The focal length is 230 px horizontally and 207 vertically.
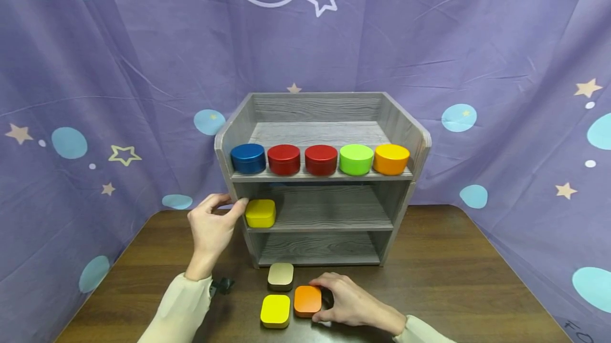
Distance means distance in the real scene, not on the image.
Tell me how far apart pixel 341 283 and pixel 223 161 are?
0.33 metres

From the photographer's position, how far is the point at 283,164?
365 millimetres

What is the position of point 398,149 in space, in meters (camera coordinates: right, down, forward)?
(0.139, -0.040, 0.366)

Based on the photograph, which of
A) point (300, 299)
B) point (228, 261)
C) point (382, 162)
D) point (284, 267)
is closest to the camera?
point (382, 162)

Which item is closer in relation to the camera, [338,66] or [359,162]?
[359,162]

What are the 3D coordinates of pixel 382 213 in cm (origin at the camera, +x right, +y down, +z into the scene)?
(15.4, 10.1, 49.8)

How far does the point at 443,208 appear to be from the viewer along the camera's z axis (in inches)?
29.89

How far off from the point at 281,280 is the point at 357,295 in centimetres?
17.1

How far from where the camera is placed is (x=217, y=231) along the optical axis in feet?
1.22

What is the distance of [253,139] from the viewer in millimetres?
486

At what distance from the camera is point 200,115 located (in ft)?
1.80

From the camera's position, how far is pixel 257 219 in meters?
0.44

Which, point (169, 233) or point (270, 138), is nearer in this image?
point (270, 138)

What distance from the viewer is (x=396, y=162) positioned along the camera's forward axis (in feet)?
1.19

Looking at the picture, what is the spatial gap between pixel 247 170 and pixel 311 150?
0.11 m

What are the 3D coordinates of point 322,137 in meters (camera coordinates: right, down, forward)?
(0.024, -0.083, 0.496)

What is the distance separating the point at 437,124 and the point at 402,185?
0.903 feet

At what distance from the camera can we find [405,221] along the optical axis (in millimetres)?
709

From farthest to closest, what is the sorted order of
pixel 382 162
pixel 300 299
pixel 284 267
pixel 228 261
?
pixel 228 261 > pixel 284 267 > pixel 300 299 > pixel 382 162

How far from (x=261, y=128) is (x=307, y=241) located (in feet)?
1.13

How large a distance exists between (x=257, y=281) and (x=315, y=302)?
0.512 feet

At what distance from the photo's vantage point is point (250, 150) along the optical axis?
0.37 meters
